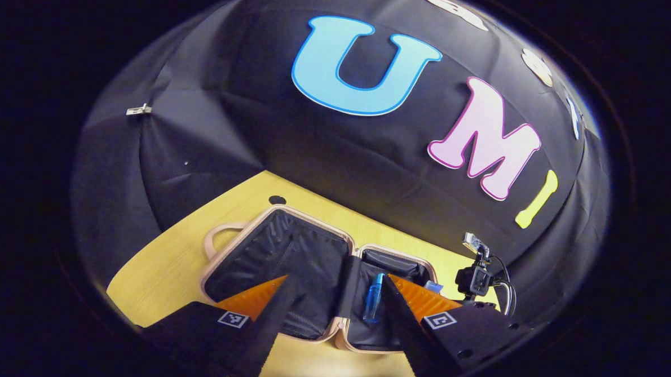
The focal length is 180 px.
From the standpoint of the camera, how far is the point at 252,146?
0.586m

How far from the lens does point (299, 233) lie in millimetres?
397

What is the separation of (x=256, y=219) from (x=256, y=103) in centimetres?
37.5

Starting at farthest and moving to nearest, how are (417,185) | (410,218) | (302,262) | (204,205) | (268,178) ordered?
(268,178), (410,218), (417,185), (204,205), (302,262)

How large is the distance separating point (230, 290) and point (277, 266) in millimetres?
108

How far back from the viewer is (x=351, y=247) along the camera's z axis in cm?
40.4

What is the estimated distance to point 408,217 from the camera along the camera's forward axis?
0.583 metres

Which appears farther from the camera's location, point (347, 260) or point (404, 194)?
point (404, 194)

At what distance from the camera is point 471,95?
0.294 meters

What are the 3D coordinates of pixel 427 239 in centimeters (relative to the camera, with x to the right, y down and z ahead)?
(35.6, 22.2, 62.4)

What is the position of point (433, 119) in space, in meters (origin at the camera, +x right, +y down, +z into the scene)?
(0.230, -0.191, 0.364)

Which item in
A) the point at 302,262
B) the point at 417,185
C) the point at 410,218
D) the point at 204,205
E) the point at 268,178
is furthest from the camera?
the point at 268,178

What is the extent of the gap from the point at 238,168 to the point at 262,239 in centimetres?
42.4

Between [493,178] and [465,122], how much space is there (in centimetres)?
22.3

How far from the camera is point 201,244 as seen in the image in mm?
298

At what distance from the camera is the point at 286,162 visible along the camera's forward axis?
593 mm

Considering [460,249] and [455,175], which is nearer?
[455,175]

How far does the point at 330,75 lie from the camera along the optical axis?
1.121 ft

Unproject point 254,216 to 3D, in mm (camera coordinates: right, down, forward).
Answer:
(-222, 82, 456)

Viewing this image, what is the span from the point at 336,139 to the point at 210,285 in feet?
1.505

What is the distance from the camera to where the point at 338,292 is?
283 mm

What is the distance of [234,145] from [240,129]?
0.072 m

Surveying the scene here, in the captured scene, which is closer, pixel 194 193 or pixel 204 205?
pixel 204 205
